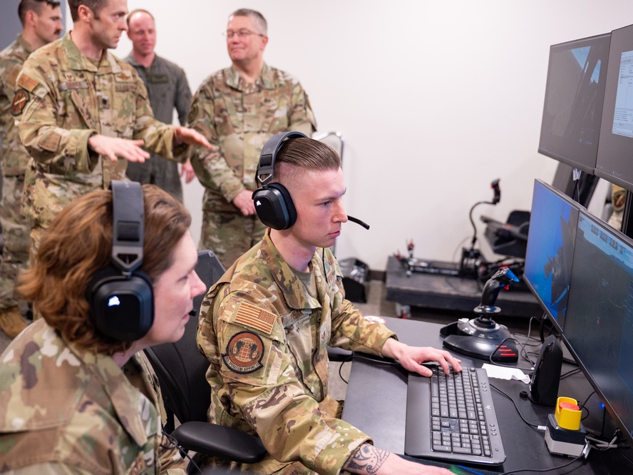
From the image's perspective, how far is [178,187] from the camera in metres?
4.04

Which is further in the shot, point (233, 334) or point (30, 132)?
point (30, 132)

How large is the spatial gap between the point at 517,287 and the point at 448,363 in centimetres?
240

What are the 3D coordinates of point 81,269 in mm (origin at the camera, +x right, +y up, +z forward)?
(-311, -43, 842)

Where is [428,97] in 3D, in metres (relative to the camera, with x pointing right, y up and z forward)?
(0.72, 0.90, 4.12)

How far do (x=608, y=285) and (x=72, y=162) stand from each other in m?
1.77

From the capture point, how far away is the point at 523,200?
415 cm

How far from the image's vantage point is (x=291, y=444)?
47.8 inches

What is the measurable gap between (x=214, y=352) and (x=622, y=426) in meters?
0.81

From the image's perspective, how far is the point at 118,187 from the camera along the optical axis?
871mm

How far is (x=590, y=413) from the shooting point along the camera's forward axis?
1443 mm

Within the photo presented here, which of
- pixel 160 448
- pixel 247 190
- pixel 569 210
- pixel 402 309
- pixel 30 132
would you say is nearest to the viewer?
pixel 160 448

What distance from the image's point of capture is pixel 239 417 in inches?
55.0

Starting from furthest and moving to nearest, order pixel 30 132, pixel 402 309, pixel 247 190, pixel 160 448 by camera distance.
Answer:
1. pixel 402 309
2. pixel 247 190
3. pixel 30 132
4. pixel 160 448

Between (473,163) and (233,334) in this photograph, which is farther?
(473,163)

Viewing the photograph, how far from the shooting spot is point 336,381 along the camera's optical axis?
2.96 m

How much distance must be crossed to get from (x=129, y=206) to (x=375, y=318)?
3.61ft

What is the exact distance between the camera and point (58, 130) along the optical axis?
224 cm

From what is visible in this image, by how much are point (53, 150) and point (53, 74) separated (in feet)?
1.06

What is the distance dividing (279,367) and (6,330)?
8.14ft

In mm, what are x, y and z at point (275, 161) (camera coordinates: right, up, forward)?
(-96, 177, 1498)

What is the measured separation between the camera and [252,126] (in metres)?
3.06

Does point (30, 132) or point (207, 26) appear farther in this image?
point (207, 26)
